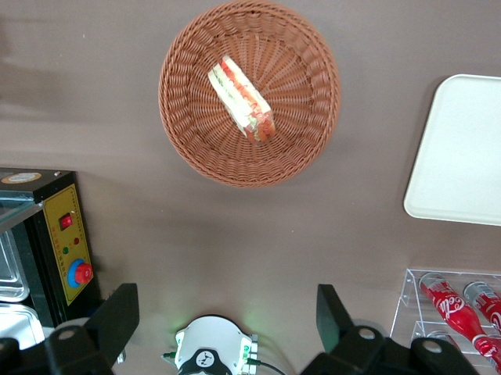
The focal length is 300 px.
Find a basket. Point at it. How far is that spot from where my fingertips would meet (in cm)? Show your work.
Where the fingertips would meet: pixel (230, 288), depth: about 16.3 cm
Basket: pixel (304, 117), depth: about 54.3 cm
Forward = object depth - fingertip depth = 54.3 - 16.3 = 38.0 cm
Right of the fingertips: about 10.6 cm
Down from the fingertips: about -18.5 cm
Straight-line distance = sqrt(forward^2 + right^2 + down^2) = sqrt(38.0^2 + 10.6^2 + (-18.5)^2) = 43.6 cm
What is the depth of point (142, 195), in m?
0.629
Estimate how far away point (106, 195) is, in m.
0.634
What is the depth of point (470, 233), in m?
0.612
